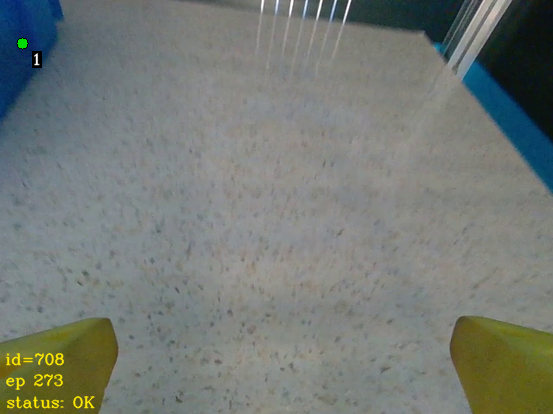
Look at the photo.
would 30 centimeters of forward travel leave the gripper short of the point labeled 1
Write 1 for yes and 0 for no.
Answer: 0
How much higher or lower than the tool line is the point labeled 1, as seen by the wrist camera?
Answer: up 7.3 centimeters
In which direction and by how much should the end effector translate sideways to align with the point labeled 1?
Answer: left 19.1 centimeters
